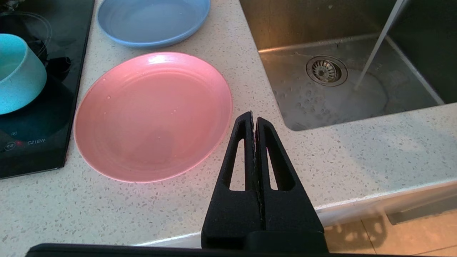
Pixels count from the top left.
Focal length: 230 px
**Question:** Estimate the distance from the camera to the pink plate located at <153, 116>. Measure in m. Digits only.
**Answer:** 0.316

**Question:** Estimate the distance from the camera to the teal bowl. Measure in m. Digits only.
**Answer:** 0.292

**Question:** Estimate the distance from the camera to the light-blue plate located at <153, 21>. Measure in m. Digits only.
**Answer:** 0.428

